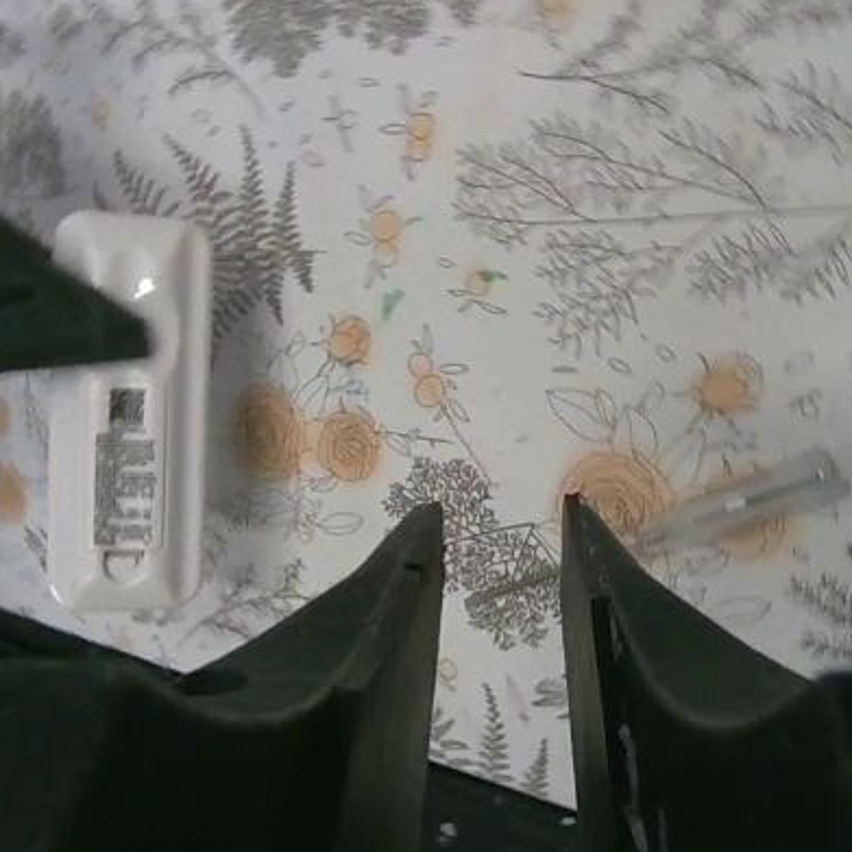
[request] If this image were spun half a turn, would the gripper appear left of the slim white plastic remote control?
[reply] yes
[request] Swiping the slim white plastic remote control toward the gripper: left or right, from the camera's view?
[reply] right
[request] Which way does the floral table cover located at [624, 195] travel if it's shoved outward, away from the photo's middle, left or right?
[reply] right
